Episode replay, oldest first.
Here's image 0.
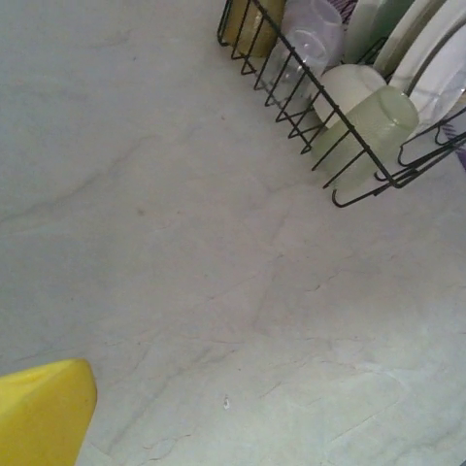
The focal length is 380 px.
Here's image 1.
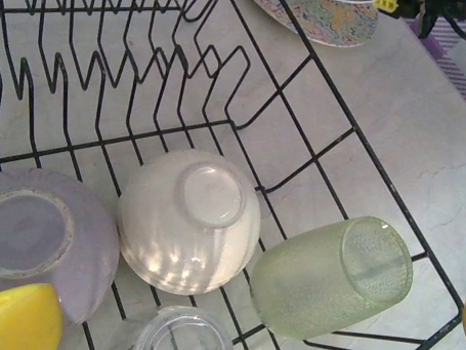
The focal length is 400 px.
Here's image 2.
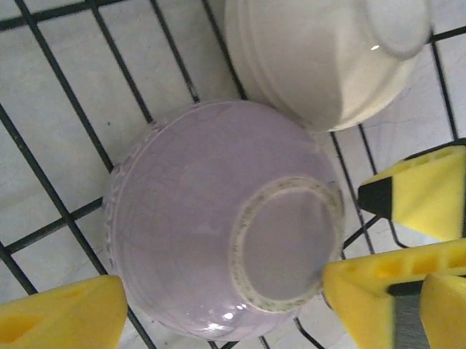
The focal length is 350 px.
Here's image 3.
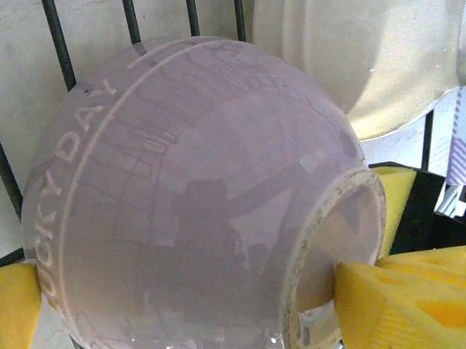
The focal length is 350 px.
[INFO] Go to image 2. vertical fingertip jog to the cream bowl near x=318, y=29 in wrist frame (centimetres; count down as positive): -6
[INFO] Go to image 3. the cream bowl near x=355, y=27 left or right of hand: right
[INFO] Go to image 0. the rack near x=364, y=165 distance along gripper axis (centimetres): 36
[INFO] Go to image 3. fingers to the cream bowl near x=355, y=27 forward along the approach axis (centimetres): 6
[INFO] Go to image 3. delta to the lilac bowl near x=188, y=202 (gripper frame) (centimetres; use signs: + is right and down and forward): (+0, -3, -1)
